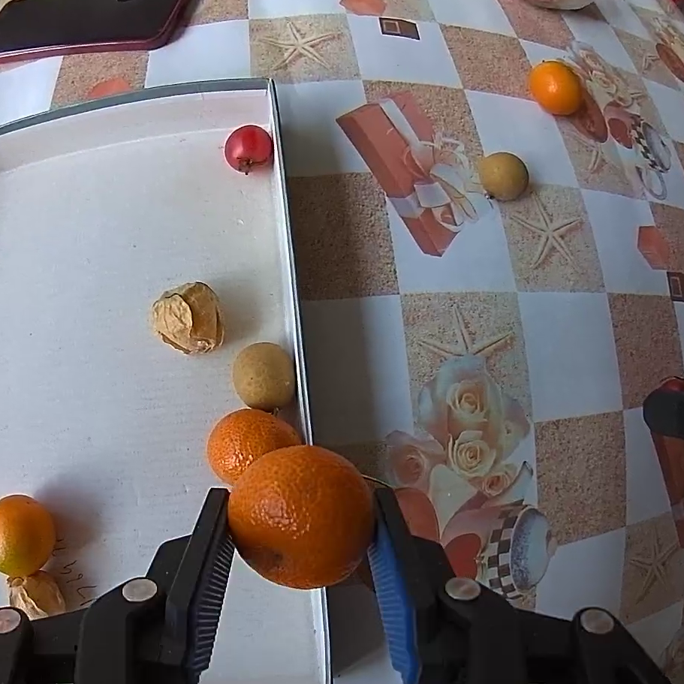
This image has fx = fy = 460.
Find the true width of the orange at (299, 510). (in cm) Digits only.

3.4

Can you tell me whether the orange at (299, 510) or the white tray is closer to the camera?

orange

